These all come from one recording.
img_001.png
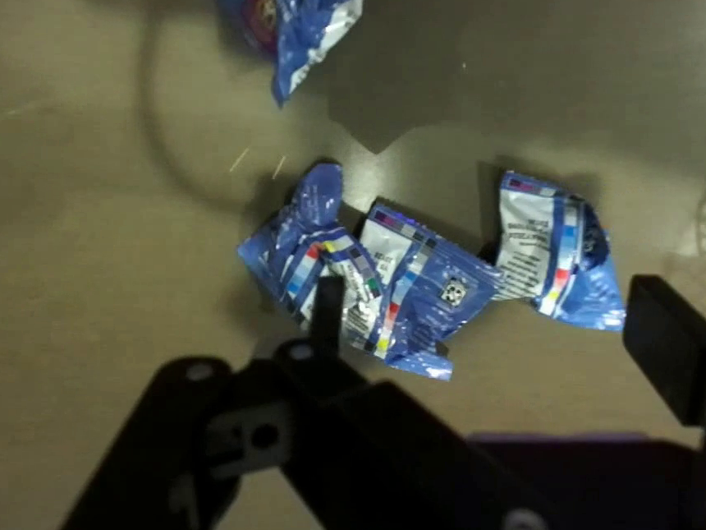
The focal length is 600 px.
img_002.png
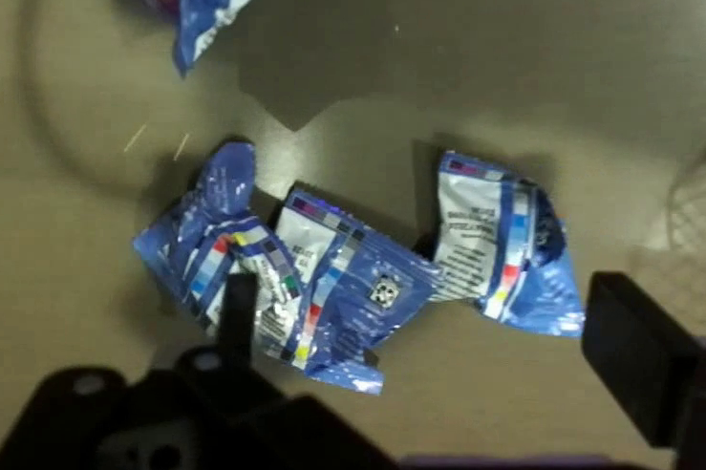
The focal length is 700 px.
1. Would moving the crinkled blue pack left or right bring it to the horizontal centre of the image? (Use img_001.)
left
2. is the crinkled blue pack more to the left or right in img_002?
right
